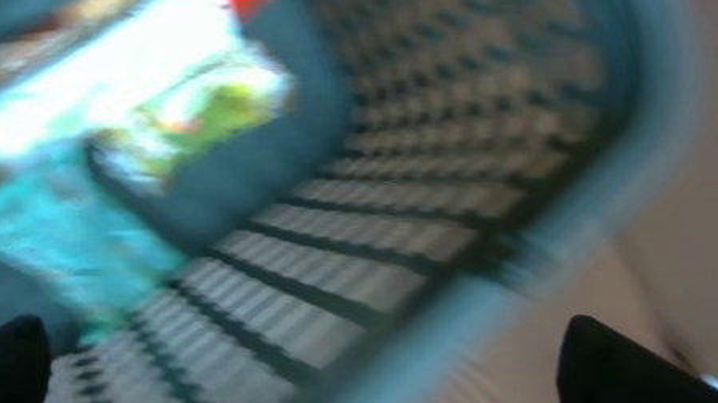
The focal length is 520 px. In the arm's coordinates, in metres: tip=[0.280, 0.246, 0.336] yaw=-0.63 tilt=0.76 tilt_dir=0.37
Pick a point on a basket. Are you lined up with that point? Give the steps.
Basket: at (471, 24)
Going straight down, the gripper lands at: (99, 268)
Error right in the image ≈ 0.196 m
Error up in the image ≈ 0.157 m
Image right, in the arm's axes = (cos(yaw), sin(yaw)) = (cos(-0.63), sin(-0.63)) = (0.808, -0.589)
Image up, in the arm's axes = (-sin(yaw), cos(yaw)) = (0.589, 0.808)
Move = error right × image right + error up × image up = 0.196 × (0.808, -0.589) + 0.157 × (0.589, 0.808) = (0.251, 0.011) m
New position = tip + move = (0.280, 0.246) + (0.251, 0.011) = (0.531, 0.257) m
Length of the move = √(0.251² + 0.011²) = 0.251 m
Lined up (within 0.02 m)? 0.251 ≥ 0.02, so no
